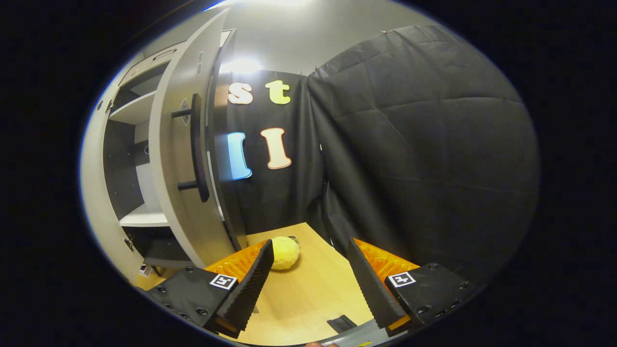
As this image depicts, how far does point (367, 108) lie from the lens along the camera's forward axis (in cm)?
66.3

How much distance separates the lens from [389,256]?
0.316 ft

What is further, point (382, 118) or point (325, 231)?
point (325, 231)

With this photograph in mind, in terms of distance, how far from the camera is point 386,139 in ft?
2.036

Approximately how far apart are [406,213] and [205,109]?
861mm

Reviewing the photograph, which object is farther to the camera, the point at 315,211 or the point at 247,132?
the point at 315,211

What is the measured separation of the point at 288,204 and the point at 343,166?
455mm

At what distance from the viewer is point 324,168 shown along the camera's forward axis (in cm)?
106.0

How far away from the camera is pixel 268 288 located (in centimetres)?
43.0

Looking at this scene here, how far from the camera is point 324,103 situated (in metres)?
0.917

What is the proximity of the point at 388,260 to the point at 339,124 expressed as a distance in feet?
2.878

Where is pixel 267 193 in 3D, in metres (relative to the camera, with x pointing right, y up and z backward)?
(-0.261, -0.114, -0.920)

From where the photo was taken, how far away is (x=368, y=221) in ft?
2.574

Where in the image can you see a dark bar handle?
(196, 147)

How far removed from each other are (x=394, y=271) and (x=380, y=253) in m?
0.029

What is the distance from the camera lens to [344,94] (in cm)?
75.9

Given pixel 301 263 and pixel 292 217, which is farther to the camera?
pixel 292 217

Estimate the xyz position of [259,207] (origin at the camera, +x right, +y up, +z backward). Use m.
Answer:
(-0.307, -0.209, -0.884)
